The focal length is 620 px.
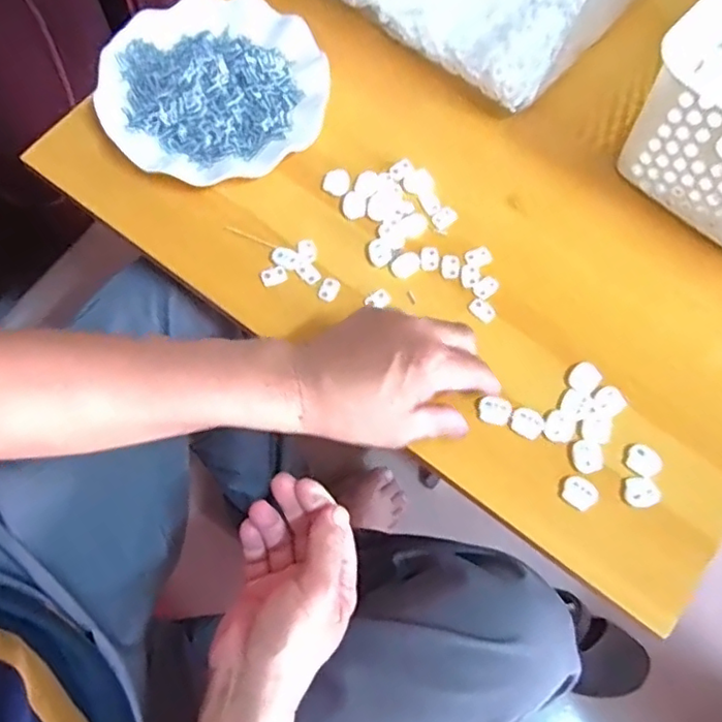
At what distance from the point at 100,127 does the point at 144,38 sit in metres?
0.094

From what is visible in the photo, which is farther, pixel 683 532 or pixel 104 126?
pixel 104 126

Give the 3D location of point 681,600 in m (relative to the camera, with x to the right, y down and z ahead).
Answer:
(0.202, 0.152, 0.395)

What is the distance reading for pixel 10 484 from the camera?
0.456 meters

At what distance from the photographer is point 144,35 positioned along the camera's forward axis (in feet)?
1.758

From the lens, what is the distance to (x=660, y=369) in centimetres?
47.2

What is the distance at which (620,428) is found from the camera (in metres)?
0.449

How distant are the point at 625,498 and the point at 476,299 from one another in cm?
17.5

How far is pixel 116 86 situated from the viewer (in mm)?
517

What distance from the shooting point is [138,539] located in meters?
0.499

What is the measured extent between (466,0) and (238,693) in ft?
1.812

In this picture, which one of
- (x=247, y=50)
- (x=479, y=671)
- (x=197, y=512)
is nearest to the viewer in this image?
(x=479, y=671)

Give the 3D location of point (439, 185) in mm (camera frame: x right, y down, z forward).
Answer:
(62, -139, 514)

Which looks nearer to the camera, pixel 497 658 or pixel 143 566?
pixel 497 658

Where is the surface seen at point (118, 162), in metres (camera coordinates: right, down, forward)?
(-0.196, -0.159, 0.503)

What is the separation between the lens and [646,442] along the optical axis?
445mm

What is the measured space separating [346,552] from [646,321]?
0.938 ft

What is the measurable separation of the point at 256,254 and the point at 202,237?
46mm

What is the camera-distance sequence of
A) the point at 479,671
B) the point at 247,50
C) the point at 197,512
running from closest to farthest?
the point at 479,671 < the point at 247,50 < the point at 197,512

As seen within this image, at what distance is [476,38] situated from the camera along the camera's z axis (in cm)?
53.7

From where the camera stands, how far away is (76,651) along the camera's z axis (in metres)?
0.396

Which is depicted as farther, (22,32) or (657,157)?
(22,32)
